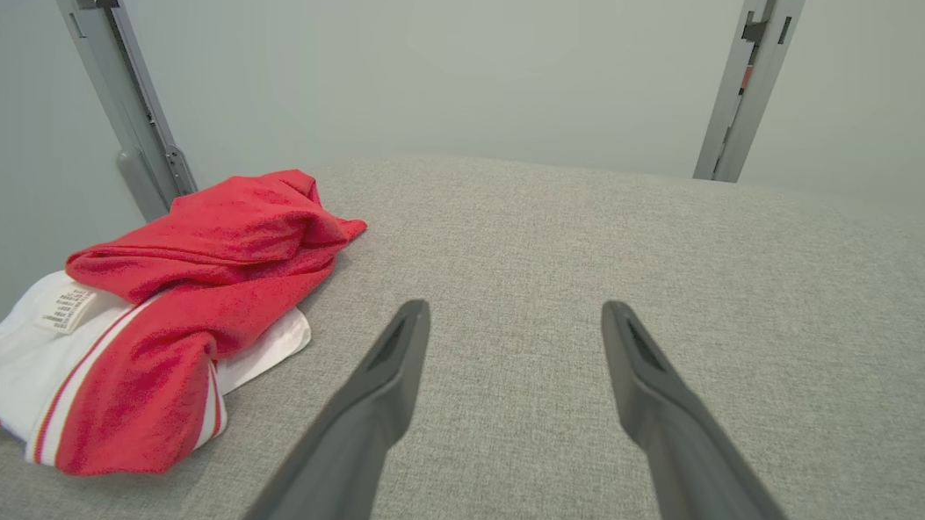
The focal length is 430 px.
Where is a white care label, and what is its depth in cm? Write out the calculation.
Location: (68, 303)
Endpoints: (51, 329), (80, 284)
Size in pixels = √((80 - 51)² + (329 - 284)²) = 54 px
Actual size ≈ 2.4 cm
Distance from the camera = focal length × actual size / size in pixels = 430 × 2.4 / 54 = 19.1 cm
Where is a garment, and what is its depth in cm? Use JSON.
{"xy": [208, 272], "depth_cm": 21.4}
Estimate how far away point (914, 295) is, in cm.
27.3
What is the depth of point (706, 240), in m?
0.32
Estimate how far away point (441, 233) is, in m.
0.32
